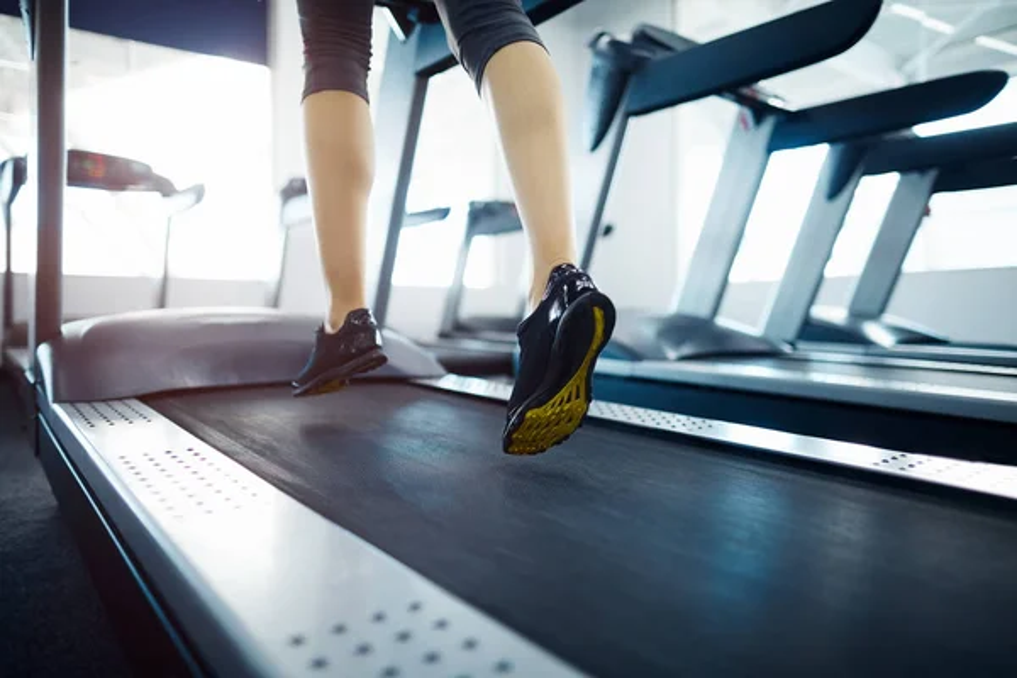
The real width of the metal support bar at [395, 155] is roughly 0.3 feet.
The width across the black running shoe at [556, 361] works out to 0.3 feet.
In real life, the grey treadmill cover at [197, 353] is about 2.4 feet long.
